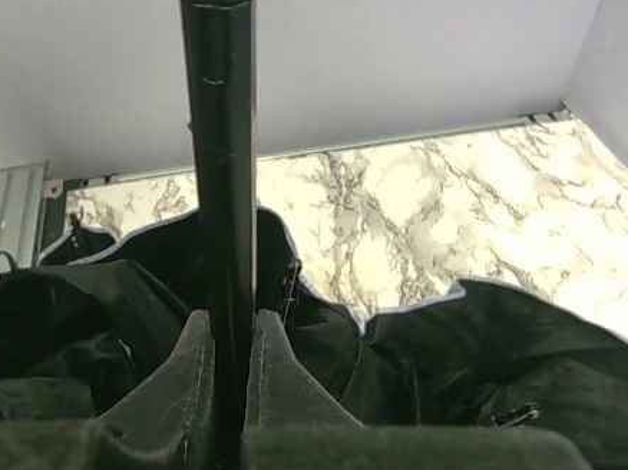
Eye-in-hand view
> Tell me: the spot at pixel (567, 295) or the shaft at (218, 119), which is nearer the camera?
The shaft at (218, 119), by the look of it.
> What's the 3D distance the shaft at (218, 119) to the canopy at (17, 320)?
approx 15.9 centimeters
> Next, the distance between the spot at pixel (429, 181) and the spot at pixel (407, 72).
About 15.5 centimeters, straight-line.
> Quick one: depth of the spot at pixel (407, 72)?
Estimated at 76.5 centimeters.
